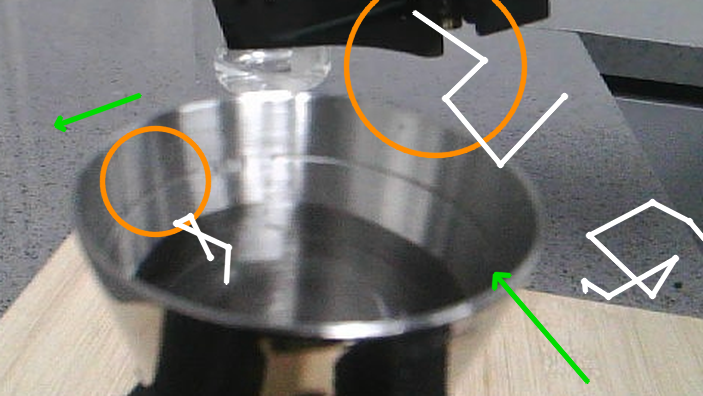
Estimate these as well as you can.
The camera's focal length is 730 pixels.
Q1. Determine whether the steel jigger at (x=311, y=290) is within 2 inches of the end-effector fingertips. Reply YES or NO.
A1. YES

